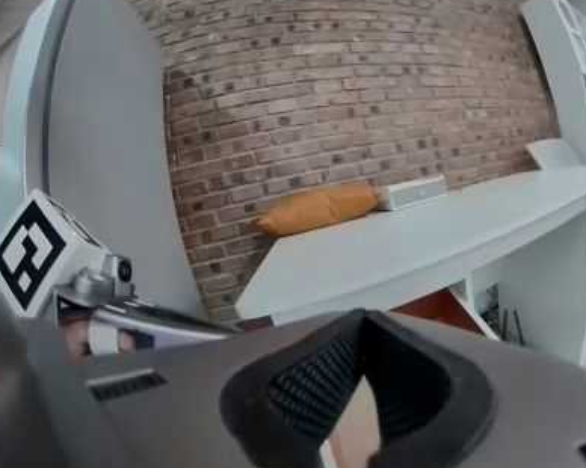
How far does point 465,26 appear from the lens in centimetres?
67.1

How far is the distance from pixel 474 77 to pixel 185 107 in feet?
4.411

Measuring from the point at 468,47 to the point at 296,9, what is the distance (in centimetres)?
90.5

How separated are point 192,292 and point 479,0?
6.967 feet

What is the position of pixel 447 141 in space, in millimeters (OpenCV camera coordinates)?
(664, -407, 787)

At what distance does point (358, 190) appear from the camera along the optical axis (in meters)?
0.666

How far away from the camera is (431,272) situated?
31.0cm

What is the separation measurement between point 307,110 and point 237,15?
1.761 feet

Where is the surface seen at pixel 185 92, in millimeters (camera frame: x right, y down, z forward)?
(-446, -511, 792)

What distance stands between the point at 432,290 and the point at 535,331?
823mm

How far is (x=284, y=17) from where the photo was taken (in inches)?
28.60

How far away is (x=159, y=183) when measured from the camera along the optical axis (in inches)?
28.11

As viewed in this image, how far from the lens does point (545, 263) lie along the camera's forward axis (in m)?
0.470

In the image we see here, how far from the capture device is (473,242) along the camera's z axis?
0.248 m

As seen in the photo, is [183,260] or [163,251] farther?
[183,260]

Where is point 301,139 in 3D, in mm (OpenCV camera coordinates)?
(18, -345, 807)

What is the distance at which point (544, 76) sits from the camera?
66.8 centimetres

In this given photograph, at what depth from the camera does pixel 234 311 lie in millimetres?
909

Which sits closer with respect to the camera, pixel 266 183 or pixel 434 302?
pixel 434 302

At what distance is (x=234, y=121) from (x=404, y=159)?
67.6 centimetres
